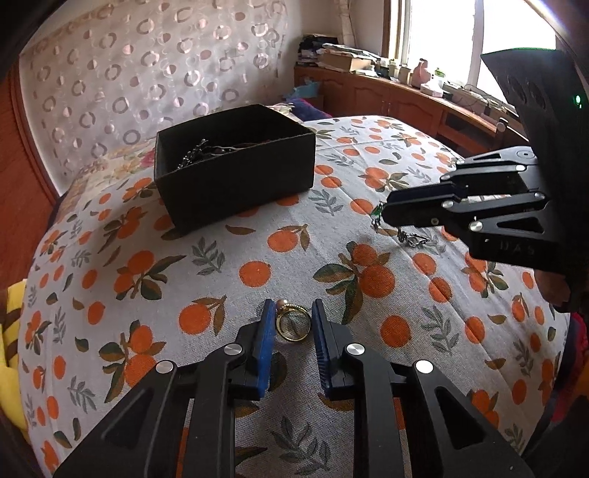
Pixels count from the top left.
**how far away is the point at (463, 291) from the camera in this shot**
I'd estimate 13.5 cm.

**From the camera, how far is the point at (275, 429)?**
That's 8.8 cm.

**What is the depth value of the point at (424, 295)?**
Looks like 13.5 cm.

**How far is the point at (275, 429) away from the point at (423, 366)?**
Just about 7.8 cm.

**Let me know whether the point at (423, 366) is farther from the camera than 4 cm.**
yes

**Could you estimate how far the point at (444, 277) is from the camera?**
The depth is 14.3 cm.

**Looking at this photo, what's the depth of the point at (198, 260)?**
I'd say 15.5 cm.

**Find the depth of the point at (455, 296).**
Looks like 13.3 cm.

